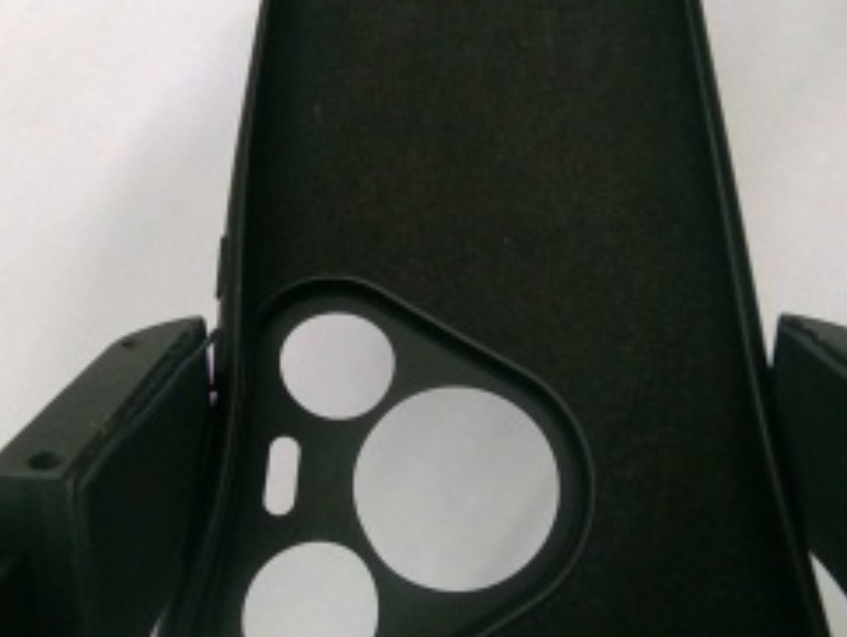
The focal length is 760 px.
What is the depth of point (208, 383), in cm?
9.2
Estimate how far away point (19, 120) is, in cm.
27.9
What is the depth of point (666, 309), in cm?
9.4
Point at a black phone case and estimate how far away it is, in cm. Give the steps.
Pixel: (484, 190)
Edges: (222, 318), (757, 318)
Apparent span = 757 - 222 = 535 px
Actual span ≈ 6.7 cm
Distance from the camera = focal length * actual span / apparent span = 760 * 6.7 / 535 = 9.5 cm
